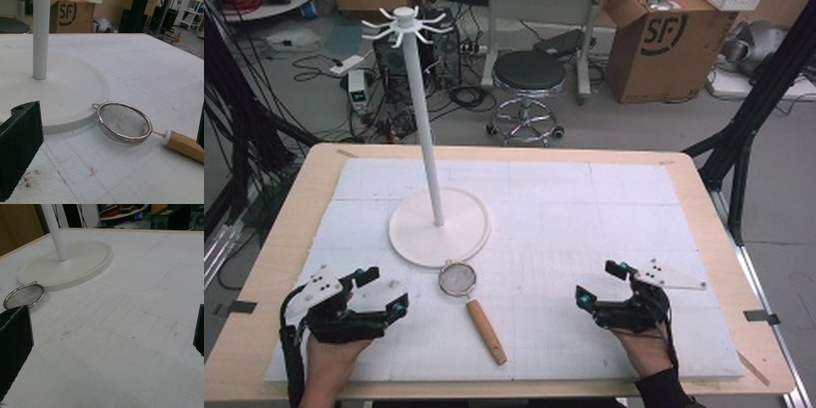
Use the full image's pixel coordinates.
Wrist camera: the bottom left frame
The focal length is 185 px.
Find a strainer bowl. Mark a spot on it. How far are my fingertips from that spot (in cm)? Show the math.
Where the fingertips would meet: at (107, 316), depth ≈ 11.2 cm
Strainer bowl: at (25, 296), depth ≈ 32.7 cm
Ahead = object depth - fingertip depth = 32.7 - 11.2 = 21.5 cm
Right of the fingertips ≈ -13.0 cm
Down from the fingertips ≈ -2.3 cm
Distance = √(ahead² + right² + down²) = √(21.5² + (-13.0)² + (-2.3)²) = 25.2 cm
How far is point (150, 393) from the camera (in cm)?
15.4
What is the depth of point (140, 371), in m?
0.171
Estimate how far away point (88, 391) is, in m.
0.167
